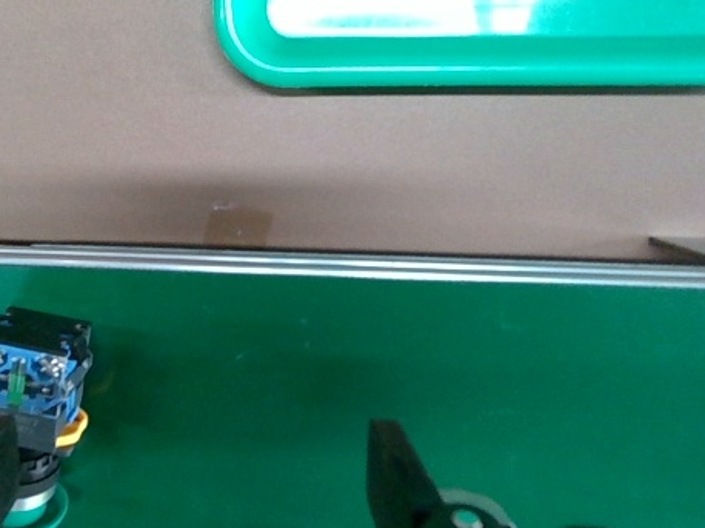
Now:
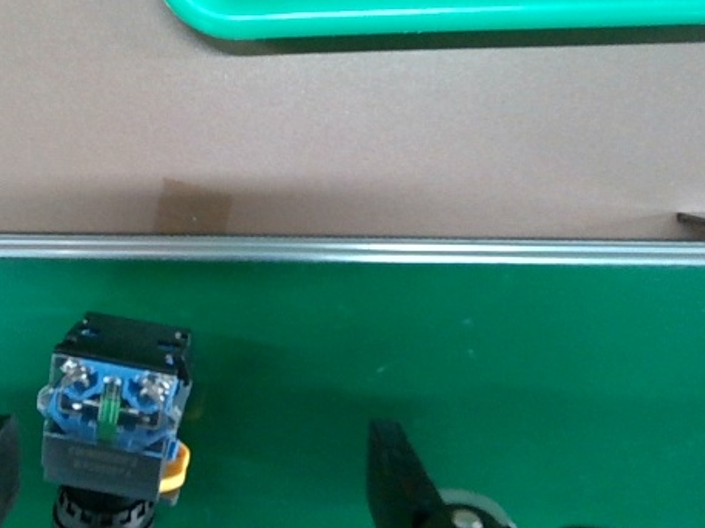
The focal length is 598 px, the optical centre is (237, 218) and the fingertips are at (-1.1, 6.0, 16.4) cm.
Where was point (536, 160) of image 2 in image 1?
[531, 190]
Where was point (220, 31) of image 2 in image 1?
[269, 80]
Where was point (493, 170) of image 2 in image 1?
[495, 197]
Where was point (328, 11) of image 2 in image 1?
[362, 67]
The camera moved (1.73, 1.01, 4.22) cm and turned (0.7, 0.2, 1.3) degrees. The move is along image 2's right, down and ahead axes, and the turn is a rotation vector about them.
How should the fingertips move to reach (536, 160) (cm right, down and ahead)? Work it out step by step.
Same point in image 1: (531, 190)
Lens distortion: small
Corrected for the turn = (531, 190) rotated by (-0.7, -0.2, -1.3) degrees = (528, 191)
Parallax in y = 191 − 160 = 31 px
Pixels from centre = 191 − 218 = -27 px
Depth = (focal length × move down − pixels from centre × move ahead) ÷ parallax = (598 × 1.01 − (-27) × 4.22) ÷ 31 = (603.98 − (-113.94)) ÷ 31 = 717.92 ÷ 31 = 23.2 cm
Right of the camera = (x − centre x) × depth ÷ focal length = (536 − 237) × 23.2 ÷ 598 = 11.6 cm
Down from the camera = (y − centre y) × depth ÷ focal length = (160 − 218) × 23.2 ÷ 598 = -2.3 cm
From the fingertips = (right, down, depth) − fingertips = (11.6, -2.3, 23.2) − (-1.1, 6.0, 16.4) = (12.7, -8.3, 6.8) cm
Between the fingers? no
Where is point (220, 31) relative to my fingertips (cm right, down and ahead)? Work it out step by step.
Same point in image 1: (269, 80)
Lens distortion: small
Corrected for the turn = (269, 80) rotated by (-0.7, -0.2, -1.3) degrees = (264, 87)
Parallax in y = 87 − 31 = 56 px
Pixels from centre = 87 − 218 = -131 px
Depth = (focal length × move down − pixels from centre × move ahead) ÷ parallax = (598 × 1.01 − (-131) × 4.22) ÷ 56 = (603.98 − (-552.82)) ÷ 56 = 1156.8 ÷ 56 = 20.7 cm
Right of the camera = (x − centre x) × depth ÷ focal length = (220 − 237) × 20.7 ÷ 598 = -0.6 cm
Down from the camera = (y − centre y) × depth ÷ focal length = (31 − 218) × 20.7 ÷ 598 = -6.5 cm
From the fingertips = (right, down, depth) − fingertips = (-0.6, -6.5, 20.7) − (-1.1, 6.0, 16.4) = (0.5, -12.5, 4.3) cm
Between the fingers? no
